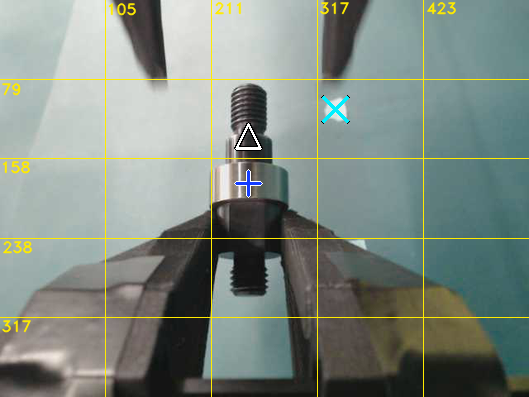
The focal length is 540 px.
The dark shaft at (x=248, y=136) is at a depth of 15.9 centimetres.
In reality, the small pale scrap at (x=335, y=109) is 1.2 centimetres wide.
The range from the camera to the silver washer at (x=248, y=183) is 15.4 centimetres.
